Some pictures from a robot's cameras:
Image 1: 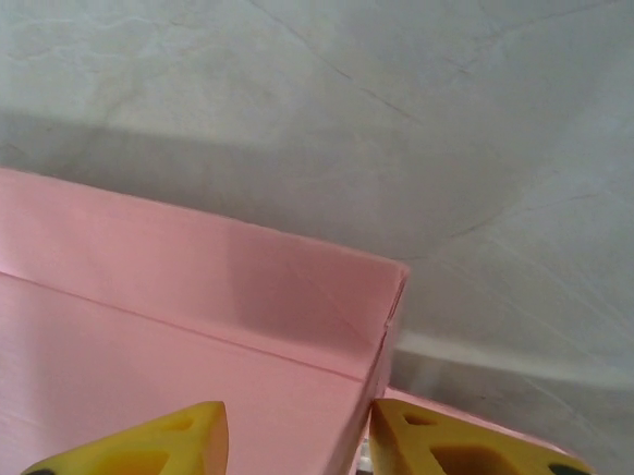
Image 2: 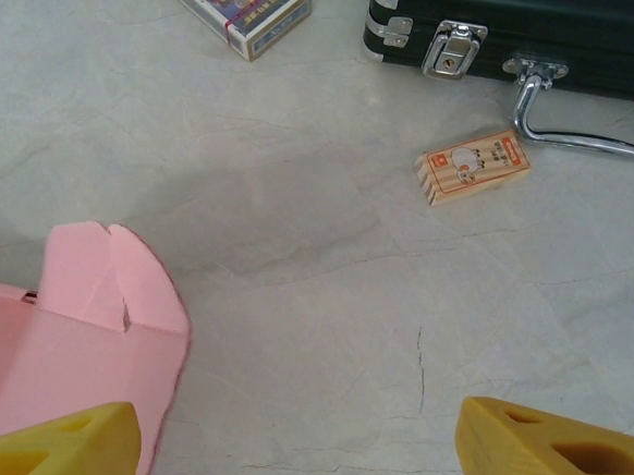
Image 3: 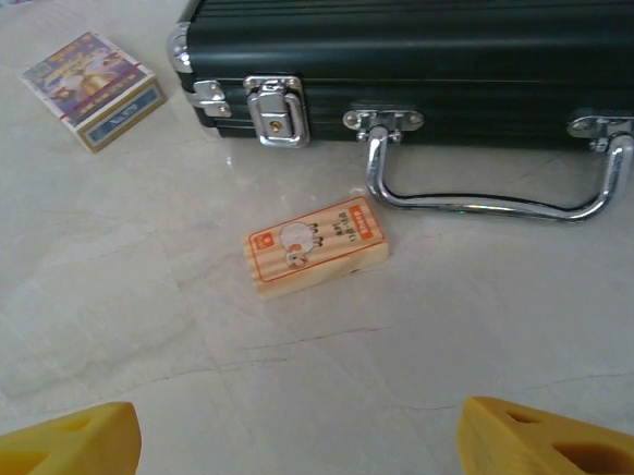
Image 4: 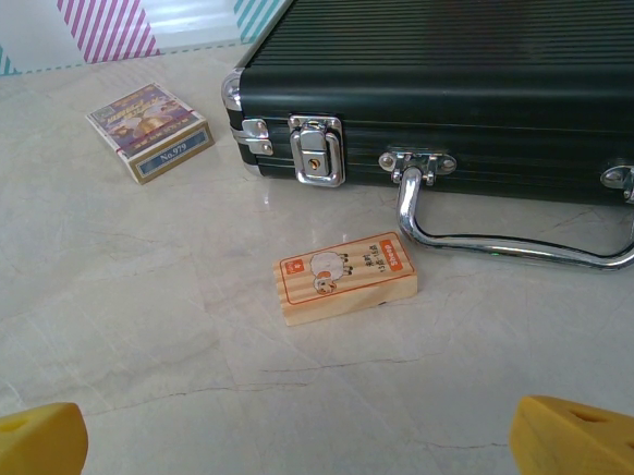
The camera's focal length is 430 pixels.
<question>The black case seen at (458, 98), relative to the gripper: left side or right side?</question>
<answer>right</answer>
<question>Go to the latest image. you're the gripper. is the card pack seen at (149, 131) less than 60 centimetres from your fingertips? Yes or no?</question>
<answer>yes</answer>
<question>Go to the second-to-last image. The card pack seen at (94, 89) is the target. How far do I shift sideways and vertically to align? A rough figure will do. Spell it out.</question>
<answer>left twelve centimetres, then up five centimetres</answer>
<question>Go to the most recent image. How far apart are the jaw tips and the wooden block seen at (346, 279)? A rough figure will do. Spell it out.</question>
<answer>ten centimetres</answer>
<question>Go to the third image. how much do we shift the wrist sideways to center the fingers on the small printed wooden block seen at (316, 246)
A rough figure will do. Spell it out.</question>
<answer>right one centimetre</answer>
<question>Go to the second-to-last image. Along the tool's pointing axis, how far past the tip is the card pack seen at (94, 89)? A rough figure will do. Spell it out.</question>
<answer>twenty-one centimetres</answer>
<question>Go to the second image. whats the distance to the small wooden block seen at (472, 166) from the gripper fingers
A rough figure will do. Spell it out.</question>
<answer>twenty-one centimetres</answer>
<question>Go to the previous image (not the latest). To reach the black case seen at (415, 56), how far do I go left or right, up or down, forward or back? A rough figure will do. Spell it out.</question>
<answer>right five centimetres, then up seven centimetres, then forward twelve centimetres</answer>
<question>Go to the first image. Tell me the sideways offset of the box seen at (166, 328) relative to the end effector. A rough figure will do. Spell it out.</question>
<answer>left four centimetres</answer>
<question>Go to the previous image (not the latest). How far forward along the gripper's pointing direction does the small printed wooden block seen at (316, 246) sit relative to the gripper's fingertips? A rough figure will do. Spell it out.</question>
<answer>ten centimetres</answer>
